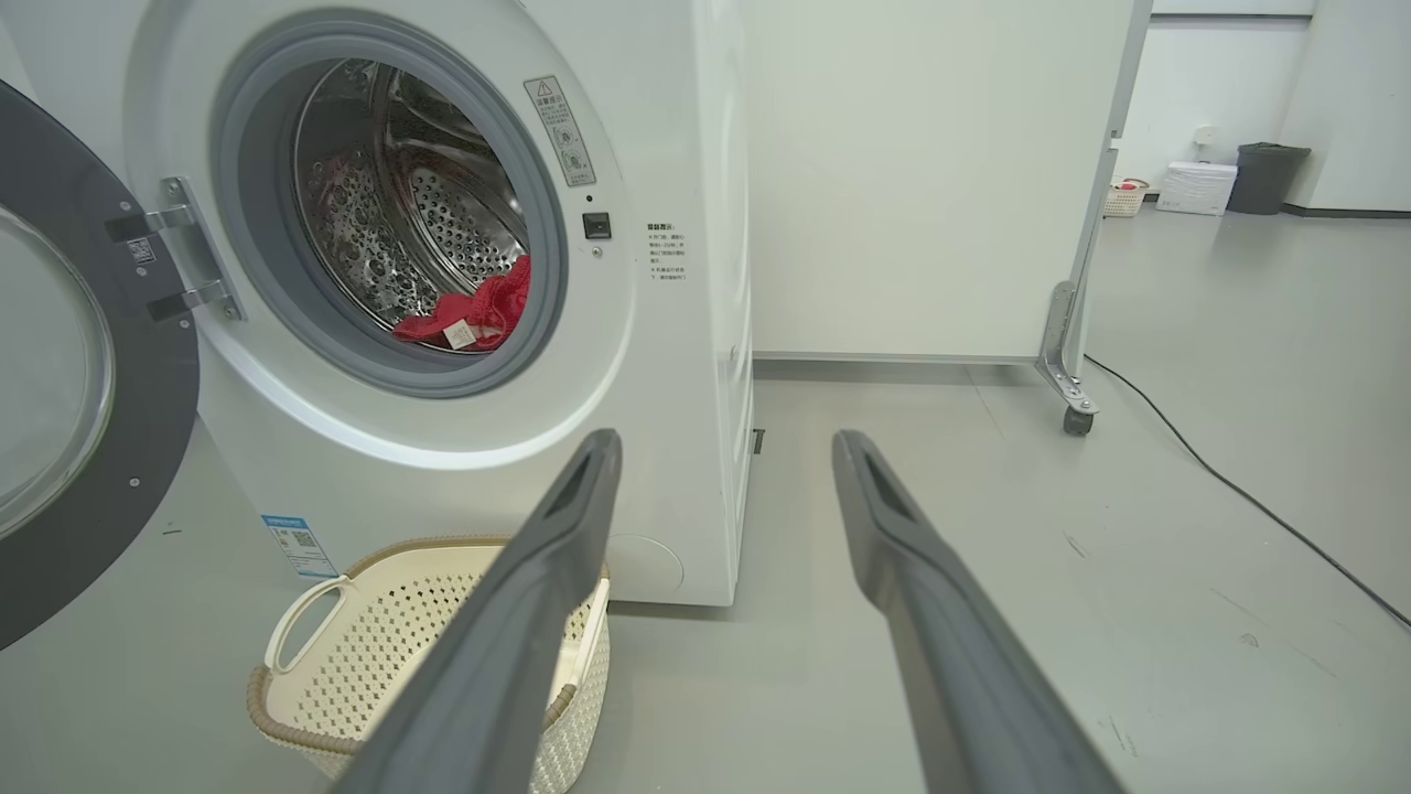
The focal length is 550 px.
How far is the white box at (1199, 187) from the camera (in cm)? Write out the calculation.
True span ≈ 27.2 cm
Edge pixels: (1163, 184), (1231, 191)
Span in pixels = √((1231 − 1163)² + (191 − 184)²) = 68 px
Depth = focal length × true span ÷ span in pixels = 550 × 27.2 ÷ 68 = 220.0 cm
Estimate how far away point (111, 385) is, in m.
0.403
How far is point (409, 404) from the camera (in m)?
0.538
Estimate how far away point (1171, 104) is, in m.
2.300
